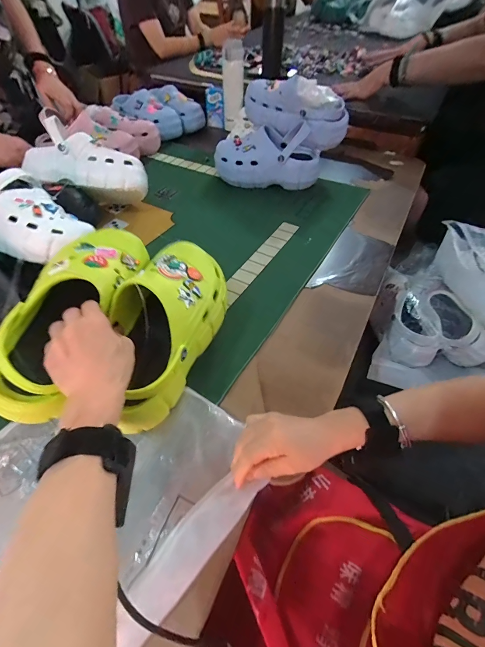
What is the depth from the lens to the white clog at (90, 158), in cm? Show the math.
Edges: (33, 147), (138, 204)
Actual size across the line of sight ≈ 26.0 cm
Apparent size = √((138 - 33)² + (204 - 147)²) = 119 px
Focal length ≈ 310 px
Depth = focal length · actual size / apparent size = 310 · 26.0 / 119 = 67.7 cm
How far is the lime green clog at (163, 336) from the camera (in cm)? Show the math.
Edges: (215, 260), (120, 428)
Actual size across the line of sight ≈ 23.8 cm
Apparent size = √((215 - 120)² + (428 - 260)²) = 193 px
Depth = focal length · actual size / apparent size = 310 · 23.8 / 193 = 38.2 cm
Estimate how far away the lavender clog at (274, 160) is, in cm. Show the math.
Edges: (214, 164), (320, 153)
Actual size across the line of sight ≈ 27.7 cm
Apparent size = √((320 - 214)² + (164 - 153)²) = 107 px
Depth = focal length · actual size / apparent size = 310 · 27.7 / 107 = 80.3 cm
